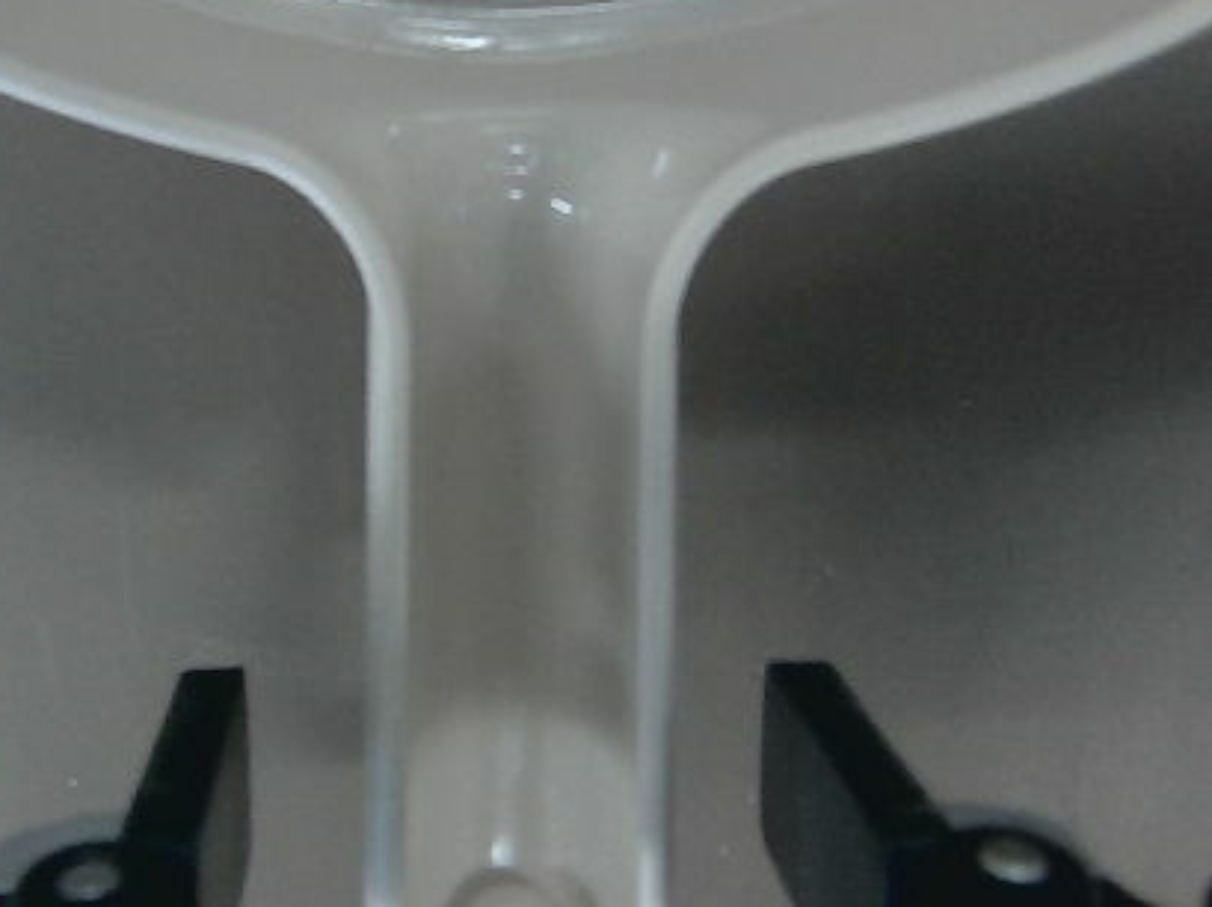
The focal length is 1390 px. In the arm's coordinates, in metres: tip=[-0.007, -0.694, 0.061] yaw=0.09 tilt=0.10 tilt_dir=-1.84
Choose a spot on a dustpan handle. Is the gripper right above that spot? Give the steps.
Dustpan handle: at (517, 540)
Where the gripper would land: (508, 704)
Error right in the image ≈ 0.002 m
Error up in the image ≈ 0.018 m
Image right, in the arm's axes = (cos(yaw), sin(yaw)) = (cos(0.09), sin(0.09)) = (0.996, 0.090)
Image up, in the arm's axes = (-sin(yaw), cos(yaw)) = (-0.090, 0.996)
Move = error right × image right + error up × image up = 0.002 × (0.996, 0.090) + 0.018 × (-0.090, 0.996) = (0.000, 0.018) m
New position = tip + move = (-0.007, -0.694) + (0.000, 0.018) = (-0.007, -0.676) m
Length of the move = √(0.000² + 0.018²) = 0.018 m
Lined up (within 0.02 m)? 0.018 < 0.02, so yes
